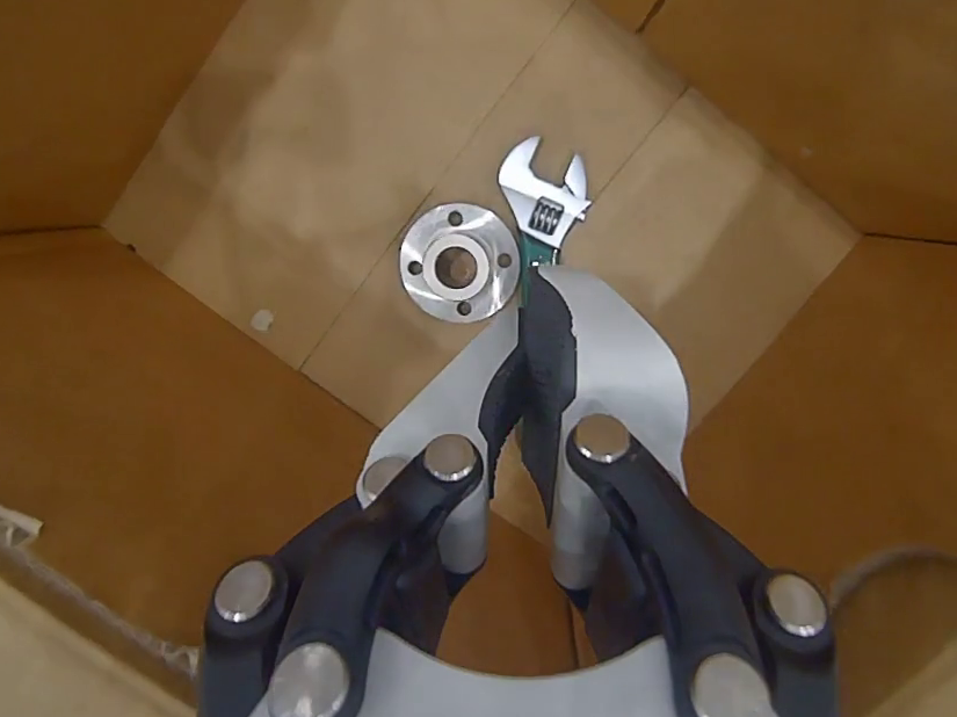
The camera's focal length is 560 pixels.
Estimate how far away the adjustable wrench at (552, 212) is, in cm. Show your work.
Actual size ≈ 3.4 cm
Edges: (516, 220), (589, 205)
Apparent size = √((589 − 516)² + (220 − 205)²) = 75 px
Depth = focal length × actual size ÷ apparent size = 560 × 3.4 ÷ 75 = 25.4 cm
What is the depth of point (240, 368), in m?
0.249
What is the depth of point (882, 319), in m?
0.214
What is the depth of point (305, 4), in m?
0.244
